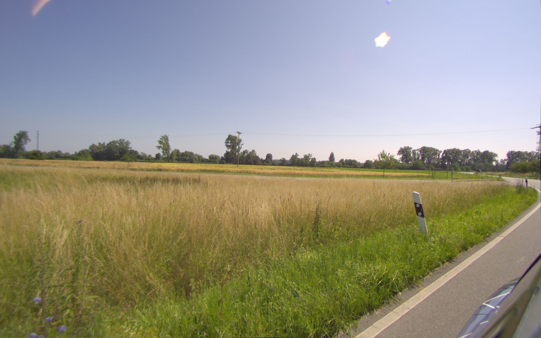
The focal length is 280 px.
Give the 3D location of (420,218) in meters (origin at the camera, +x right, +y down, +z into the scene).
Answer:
(4.49, 1.48, 8.19)

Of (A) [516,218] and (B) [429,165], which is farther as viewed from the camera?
(B) [429,165]

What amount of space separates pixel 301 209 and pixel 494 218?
5.21 m

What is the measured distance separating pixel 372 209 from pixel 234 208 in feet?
10.9

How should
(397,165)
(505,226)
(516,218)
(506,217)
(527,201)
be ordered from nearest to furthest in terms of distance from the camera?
(505,226), (506,217), (516,218), (527,201), (397,165)

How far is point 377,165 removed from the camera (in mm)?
45098

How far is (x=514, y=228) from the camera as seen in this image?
717cm

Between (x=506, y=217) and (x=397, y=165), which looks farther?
(x=397, y=165)

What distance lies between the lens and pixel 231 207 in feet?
21.2

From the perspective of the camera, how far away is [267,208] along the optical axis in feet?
23.2

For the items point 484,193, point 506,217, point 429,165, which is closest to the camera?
point 506,217

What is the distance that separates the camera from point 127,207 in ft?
15.0

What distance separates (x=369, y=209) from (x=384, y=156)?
3867cm

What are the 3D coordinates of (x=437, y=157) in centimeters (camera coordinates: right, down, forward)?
(1794, -83, 2944)

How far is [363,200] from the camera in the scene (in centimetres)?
718

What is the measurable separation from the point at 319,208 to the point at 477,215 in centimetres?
450

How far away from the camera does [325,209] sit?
739cm

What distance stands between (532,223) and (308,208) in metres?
6.45

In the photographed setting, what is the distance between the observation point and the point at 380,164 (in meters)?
44.6

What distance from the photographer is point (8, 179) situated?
16.3 m

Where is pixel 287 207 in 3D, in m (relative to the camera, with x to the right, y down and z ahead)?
(0.51, 0.99, 6.91)

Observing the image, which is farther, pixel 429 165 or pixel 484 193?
pixel 429 165

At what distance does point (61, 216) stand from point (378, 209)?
7.13 m
